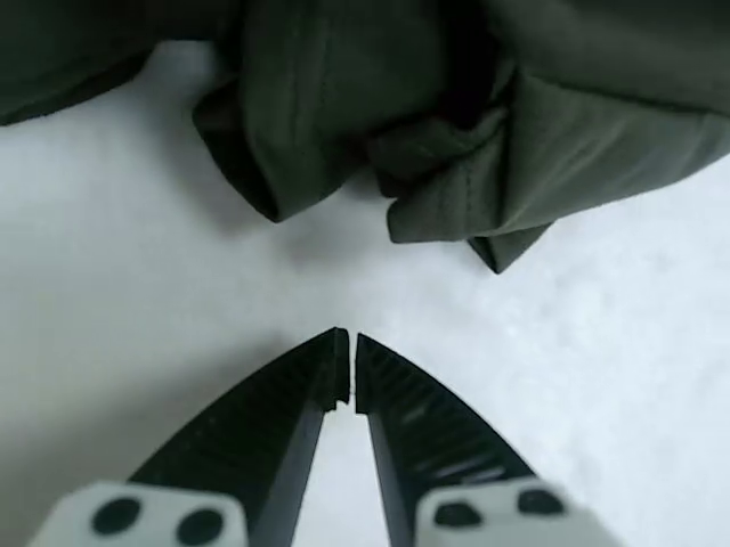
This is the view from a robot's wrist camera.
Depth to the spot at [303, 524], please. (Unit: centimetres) Approx. 13.0 cm
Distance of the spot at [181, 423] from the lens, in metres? Approx. 0.128 m
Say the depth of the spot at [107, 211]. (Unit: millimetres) Approx. 130 mm
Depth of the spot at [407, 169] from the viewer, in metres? Approx. 0.105 m
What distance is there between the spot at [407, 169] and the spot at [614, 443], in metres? Approx. 0.099 m
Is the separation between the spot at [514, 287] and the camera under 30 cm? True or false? True
